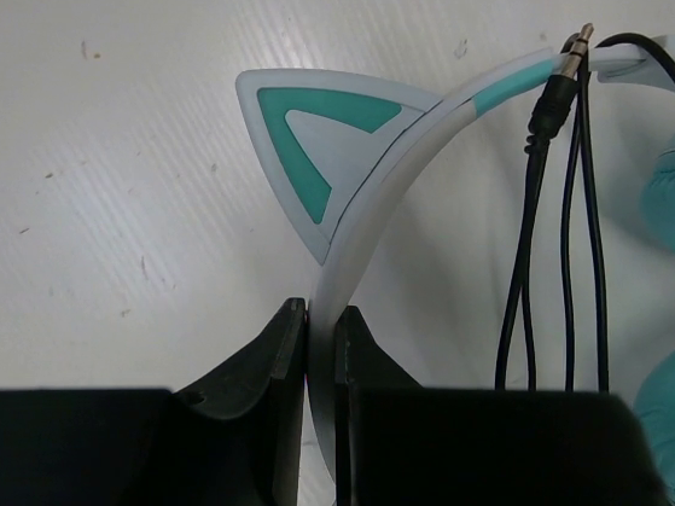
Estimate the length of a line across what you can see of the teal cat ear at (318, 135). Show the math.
True span ≈ 4.0 cm
Edges: (238, 78), (368, 172)
Apparent span = sqrt((368 - 238)^2 + (172 - 78)^2) = 160 px
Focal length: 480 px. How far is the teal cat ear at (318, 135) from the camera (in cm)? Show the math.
Distance from the camera = focal length * true span / apparent span = 480 * 4.0 / 160 = 12.0 cm
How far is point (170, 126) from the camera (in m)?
0.20
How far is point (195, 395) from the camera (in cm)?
7.4
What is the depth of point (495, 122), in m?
0.20
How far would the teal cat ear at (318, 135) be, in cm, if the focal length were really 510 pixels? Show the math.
Distance from the camera = focal length * true span / apparent span = 510 * 4.0 / 160 = 12.8 cm
